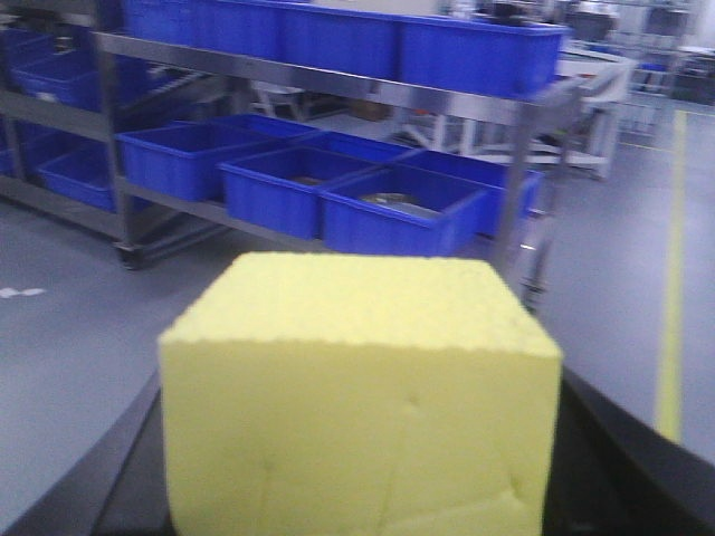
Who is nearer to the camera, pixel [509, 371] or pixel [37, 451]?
Pixel [509, 371].
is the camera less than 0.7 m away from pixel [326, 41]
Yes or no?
No.
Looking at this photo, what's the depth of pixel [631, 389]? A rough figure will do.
1.8 m.
